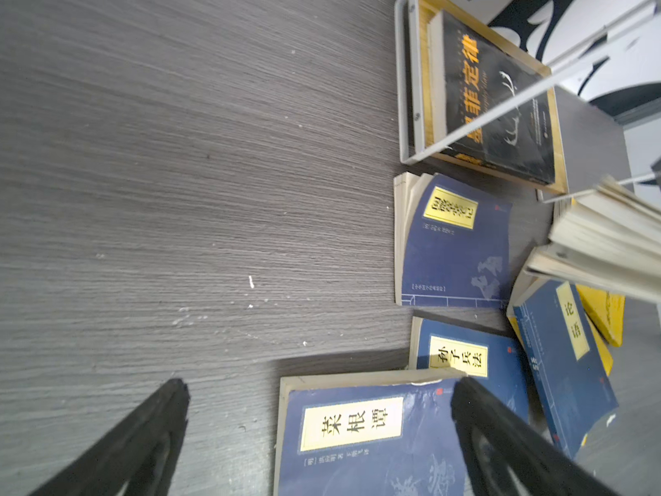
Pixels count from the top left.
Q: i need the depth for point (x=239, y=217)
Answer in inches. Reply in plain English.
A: Point (x=239, y=217) has a depth from the camera of 8.8 inches.
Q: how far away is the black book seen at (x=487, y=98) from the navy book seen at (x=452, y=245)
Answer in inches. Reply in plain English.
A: The straight-line distance between the navy book seen at (x=452, y=245) and the black book seen at (x=487, y=98) is 6.4 inches.
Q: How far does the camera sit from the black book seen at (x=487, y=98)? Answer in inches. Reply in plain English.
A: The distance between the lens and the black book seen at (x=487, y=98) is 12.7 inches.
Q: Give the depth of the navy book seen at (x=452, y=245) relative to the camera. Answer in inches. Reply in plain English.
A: The navy book seen at (x=452, y=245) lies at roughly 12.6 inches from the camera.
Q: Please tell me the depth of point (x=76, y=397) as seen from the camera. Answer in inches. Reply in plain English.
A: The distance from the camera to point (x=76, y=397) is 6.5 inches.
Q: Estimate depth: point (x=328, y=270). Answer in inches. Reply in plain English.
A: The camera sees point (x=328, y=270) at a depth of 10.1 inches.
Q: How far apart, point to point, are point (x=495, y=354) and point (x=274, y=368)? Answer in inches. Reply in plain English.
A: Point (x=274, y=368) lies at a distance from point (x=495, y=354) of about 10.4 inches.
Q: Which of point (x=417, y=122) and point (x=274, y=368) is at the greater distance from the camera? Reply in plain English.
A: Of point (x=417, y=122) and point (x=274, y=368), the camera is farther from point (x=417, y=122).
